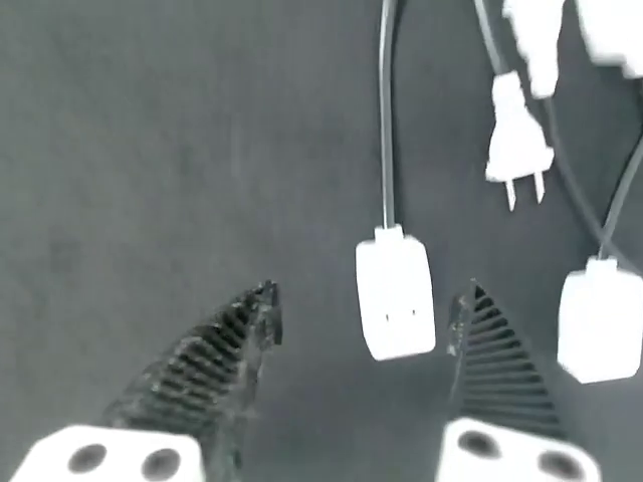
Query: Can the hand, opened 0.8 inches, get around the smooth white boxy outlet socket at (392, 263)?
Options: No | Yes
Result: No
Query: Need to know how long the smooth white boxy outlet socket at (392, 263) is before moving on.
Options: 4.3 inches | 2.3 inches
Result: 2.3 inches
Query: So how far away from us is the smooth white boxy outlet socket at (392, 263) in this picture?
Options: 4.7 inches | 8.2 inches
Result: 8.2 inches
